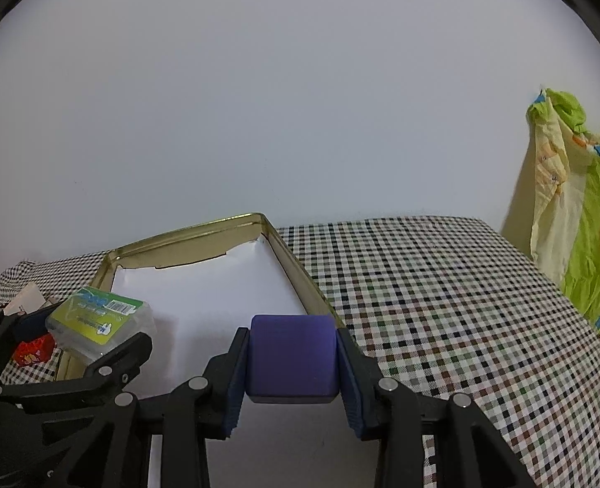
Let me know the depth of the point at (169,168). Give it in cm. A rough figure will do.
Around 37 cm.
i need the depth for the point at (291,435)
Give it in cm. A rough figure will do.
Around 13 cm.
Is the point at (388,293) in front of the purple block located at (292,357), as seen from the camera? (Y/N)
N.
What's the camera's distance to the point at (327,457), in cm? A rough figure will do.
Around 11 cm.
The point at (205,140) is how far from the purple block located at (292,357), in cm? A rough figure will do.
Around 36 cm.
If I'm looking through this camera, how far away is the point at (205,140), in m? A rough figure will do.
Around 0.35 m.
